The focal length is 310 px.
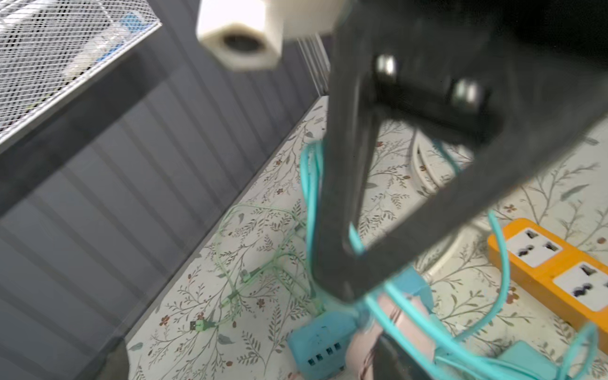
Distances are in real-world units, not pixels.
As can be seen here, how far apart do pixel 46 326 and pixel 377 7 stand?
0.605m

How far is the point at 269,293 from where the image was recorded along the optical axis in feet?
1.551

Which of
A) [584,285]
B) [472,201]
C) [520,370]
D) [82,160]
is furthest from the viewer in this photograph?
[82,160]

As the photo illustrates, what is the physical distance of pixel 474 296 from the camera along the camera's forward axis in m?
0.378

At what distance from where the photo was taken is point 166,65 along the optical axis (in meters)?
0.529

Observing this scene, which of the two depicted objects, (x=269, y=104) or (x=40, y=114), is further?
(x=269, y=104)

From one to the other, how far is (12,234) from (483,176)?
55.8 cm

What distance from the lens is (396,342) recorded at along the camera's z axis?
9.8 centimetres

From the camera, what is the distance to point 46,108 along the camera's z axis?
31.1cm

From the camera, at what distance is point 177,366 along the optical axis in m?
0.444

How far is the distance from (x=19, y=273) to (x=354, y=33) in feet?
1.828

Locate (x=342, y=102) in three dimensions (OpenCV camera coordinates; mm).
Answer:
(10, -23, 91)

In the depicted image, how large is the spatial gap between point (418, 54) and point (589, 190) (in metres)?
0.436

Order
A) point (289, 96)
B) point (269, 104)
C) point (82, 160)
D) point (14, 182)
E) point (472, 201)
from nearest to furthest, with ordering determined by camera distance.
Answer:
point (472, 201) < point (14, 182) < point (82, 160) < point (269, 104) < point (289, 96)

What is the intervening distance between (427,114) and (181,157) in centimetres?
56.4

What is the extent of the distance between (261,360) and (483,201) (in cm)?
39.9

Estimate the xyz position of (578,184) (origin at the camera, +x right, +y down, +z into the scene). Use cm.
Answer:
(30.7, -0.8, 42.4)

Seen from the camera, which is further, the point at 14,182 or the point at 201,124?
the point at 201,124

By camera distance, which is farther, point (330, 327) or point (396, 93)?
point (330, 327)

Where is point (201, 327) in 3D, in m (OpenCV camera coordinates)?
(-0.158, 0.195, 0.470)

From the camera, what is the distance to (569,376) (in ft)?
1.011

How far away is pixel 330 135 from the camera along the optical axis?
9.3 centimetres

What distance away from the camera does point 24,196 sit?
0.394 m
